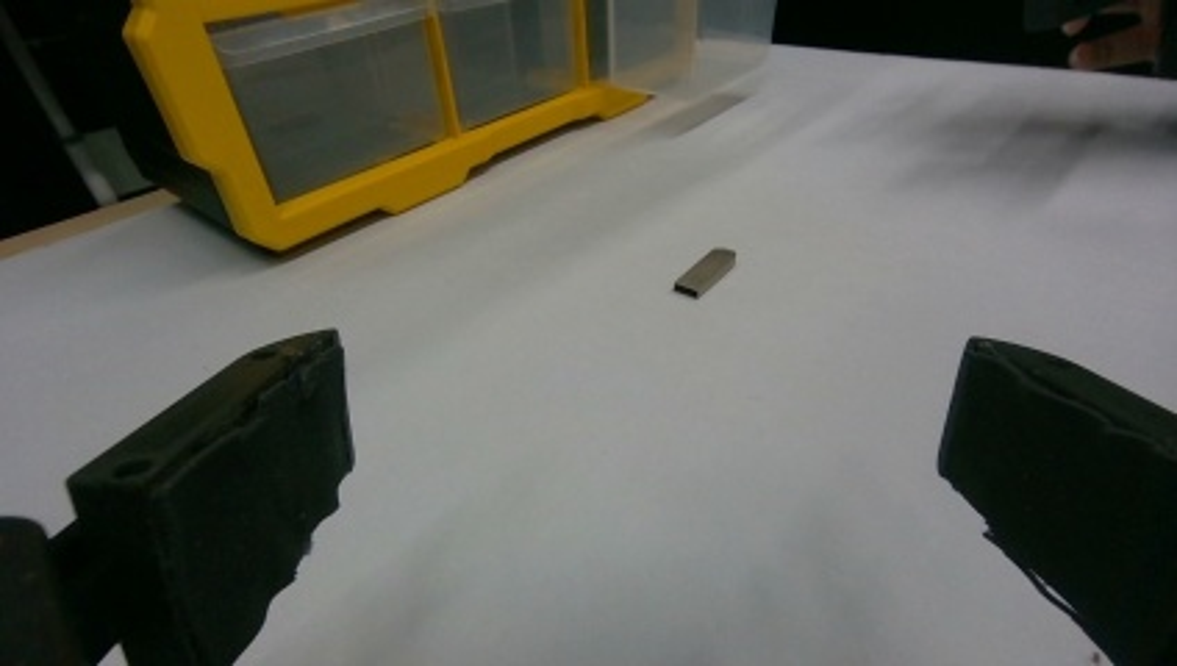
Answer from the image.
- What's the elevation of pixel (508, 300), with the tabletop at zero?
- Its height is 0.0 inches.
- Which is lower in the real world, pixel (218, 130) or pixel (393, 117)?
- It's pixel (393, 117).
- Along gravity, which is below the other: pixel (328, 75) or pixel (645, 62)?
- It's pixel (645, 62).
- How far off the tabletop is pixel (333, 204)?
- It's 0.8 inches up.
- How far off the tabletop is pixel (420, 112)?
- It's 1.8 inches up.
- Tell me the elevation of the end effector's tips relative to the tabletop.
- The drop is 2.8 inches.
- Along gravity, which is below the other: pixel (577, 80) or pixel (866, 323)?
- It's pixel (866, 323).
